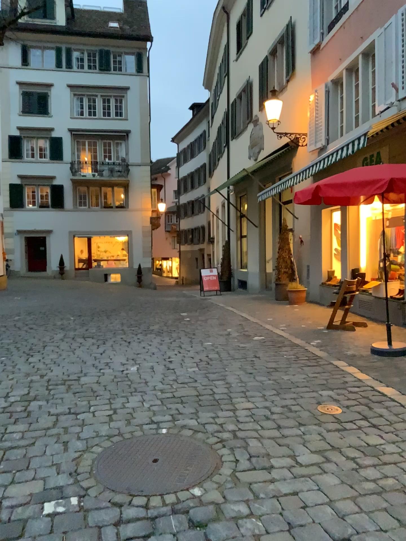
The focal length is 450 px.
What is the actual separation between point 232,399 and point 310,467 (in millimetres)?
1166

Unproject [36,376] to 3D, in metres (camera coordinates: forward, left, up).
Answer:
(4.35, 1.61, -1.08)

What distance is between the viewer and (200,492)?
7.68ft

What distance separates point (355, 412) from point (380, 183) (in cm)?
228

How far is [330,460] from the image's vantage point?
8.86 feet

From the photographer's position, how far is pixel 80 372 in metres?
4.50

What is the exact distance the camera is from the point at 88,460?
8.84ft

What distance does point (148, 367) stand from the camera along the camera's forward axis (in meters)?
4.68

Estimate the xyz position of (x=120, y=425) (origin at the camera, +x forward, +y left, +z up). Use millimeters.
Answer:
(3205, 581, -1142)

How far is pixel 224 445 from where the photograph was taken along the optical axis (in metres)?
2.86

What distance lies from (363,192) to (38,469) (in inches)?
152

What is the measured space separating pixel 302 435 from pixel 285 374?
1421mm

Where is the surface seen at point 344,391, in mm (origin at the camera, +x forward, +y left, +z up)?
(3939, -1249, -1108)

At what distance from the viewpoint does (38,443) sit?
115 inches

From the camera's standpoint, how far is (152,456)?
107 inches

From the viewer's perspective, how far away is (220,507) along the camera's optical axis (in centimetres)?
222
